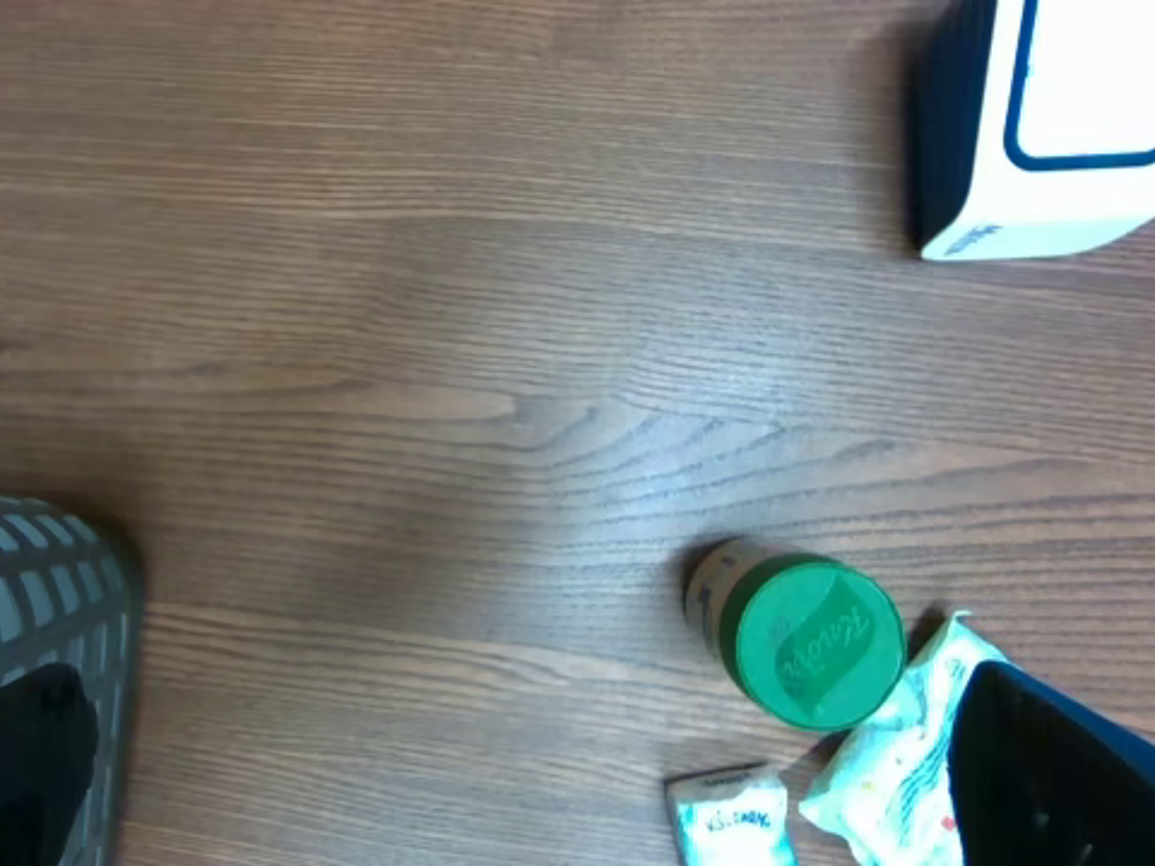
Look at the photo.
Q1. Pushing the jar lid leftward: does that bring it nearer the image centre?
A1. Yes

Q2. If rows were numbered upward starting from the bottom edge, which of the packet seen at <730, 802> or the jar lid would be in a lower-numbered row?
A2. The packet

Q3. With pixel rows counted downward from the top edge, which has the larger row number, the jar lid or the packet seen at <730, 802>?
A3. The packet

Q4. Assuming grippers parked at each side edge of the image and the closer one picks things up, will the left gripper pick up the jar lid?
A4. No

